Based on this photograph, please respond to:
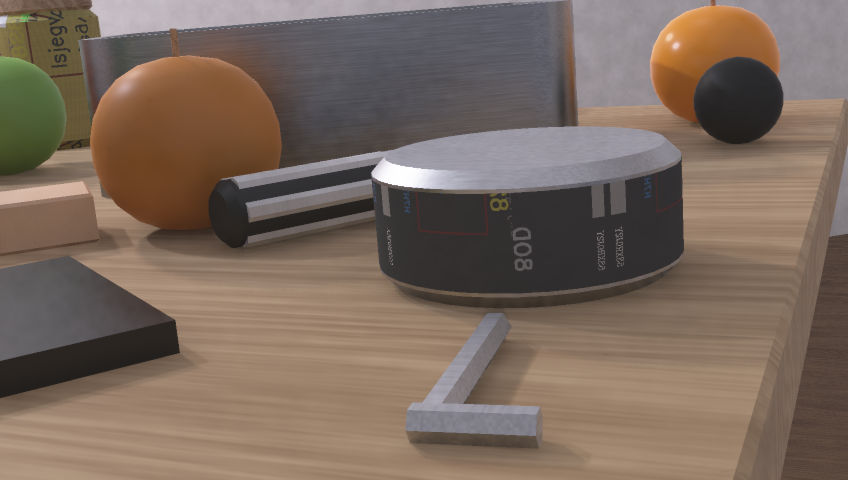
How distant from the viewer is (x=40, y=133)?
0.565 m

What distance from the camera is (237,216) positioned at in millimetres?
341

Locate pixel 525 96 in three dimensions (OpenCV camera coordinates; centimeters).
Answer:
(4.7, -6.6, 48.2)

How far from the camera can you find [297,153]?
0.475 m

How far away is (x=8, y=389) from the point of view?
22.8cm

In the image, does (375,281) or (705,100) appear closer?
(375,281)

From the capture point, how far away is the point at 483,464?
0.176m

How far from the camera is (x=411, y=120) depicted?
478 millimetres

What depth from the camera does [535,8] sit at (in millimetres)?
475

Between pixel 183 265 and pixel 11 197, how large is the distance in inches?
3.58

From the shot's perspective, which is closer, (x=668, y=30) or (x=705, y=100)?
(x=705, y=100)

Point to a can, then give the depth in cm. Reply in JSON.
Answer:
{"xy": [529, 215], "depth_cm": 25.2}

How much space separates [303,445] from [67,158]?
49.7 cm

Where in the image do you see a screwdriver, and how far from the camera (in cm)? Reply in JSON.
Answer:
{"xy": [293, 200], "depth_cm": 34.9}

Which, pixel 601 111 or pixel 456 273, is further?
pixel 601 111

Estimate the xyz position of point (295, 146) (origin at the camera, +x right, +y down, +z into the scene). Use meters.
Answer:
(-0.058, -0.042, 0.474)

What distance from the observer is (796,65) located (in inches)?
144.03

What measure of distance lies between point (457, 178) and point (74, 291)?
10.8 cm
